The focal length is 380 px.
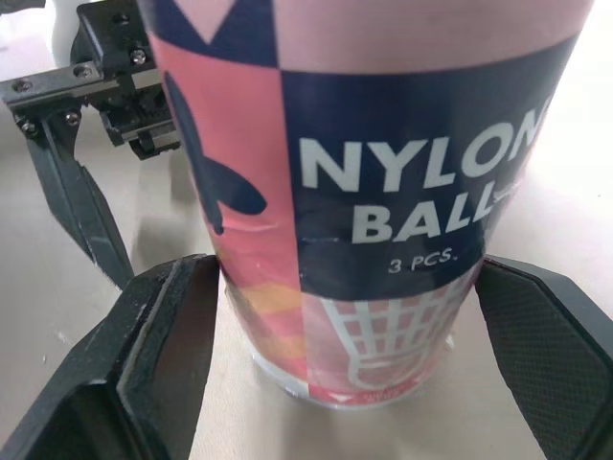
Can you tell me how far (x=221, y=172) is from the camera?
61 mm

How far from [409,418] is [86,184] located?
0.399ft

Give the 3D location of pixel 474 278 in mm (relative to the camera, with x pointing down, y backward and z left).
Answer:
(10, -80, -36)

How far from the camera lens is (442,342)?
3.66 inches

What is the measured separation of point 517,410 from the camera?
0.094 meters

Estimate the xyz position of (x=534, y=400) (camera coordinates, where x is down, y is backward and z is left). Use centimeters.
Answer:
(3.2, -7.1, -4.4)

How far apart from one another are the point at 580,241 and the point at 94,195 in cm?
16.8

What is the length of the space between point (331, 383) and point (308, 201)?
5.3 cm

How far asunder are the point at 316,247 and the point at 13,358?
10.9 cm

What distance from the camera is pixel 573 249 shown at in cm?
12.9

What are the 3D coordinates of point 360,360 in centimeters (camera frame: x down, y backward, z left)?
(2.7, -8.1, -1.2)

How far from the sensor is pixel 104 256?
117 mm

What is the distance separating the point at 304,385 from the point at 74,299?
8.4cm

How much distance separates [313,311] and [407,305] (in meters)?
0.018

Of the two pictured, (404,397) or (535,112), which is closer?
(535,112)

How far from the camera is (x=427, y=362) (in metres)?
0.093

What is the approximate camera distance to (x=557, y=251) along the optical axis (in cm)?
12.9

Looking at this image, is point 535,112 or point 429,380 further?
point 429,380

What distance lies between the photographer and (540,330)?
0.226 ft

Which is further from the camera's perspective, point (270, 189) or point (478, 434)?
point (478, 434)

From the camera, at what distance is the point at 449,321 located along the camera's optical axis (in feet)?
0.286
